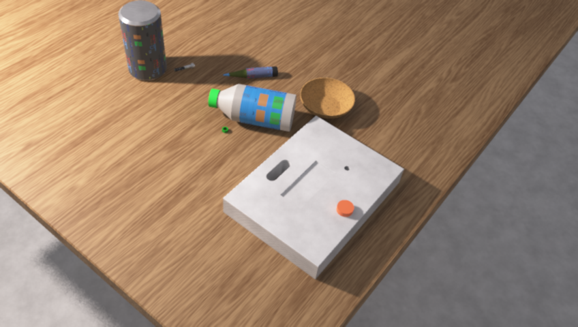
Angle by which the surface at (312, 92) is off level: 37°
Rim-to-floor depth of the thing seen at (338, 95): 0.9 inches
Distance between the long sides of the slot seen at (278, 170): 0.6 inches
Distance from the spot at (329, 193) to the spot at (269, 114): 6.6 inches
